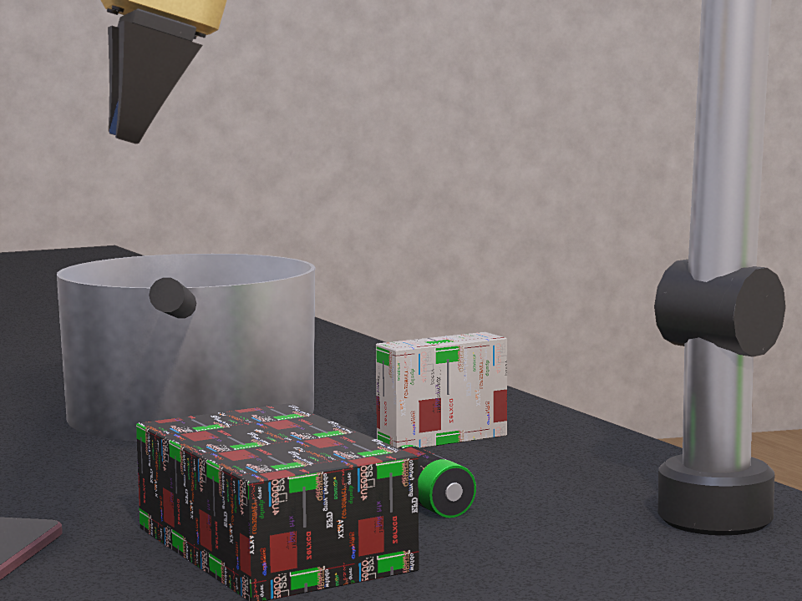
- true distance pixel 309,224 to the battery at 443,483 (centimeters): 343.3
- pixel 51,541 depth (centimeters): 95.1
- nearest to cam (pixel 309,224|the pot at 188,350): pot at 188,350
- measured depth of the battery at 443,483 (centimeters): 99.1
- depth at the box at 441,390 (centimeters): 117.3
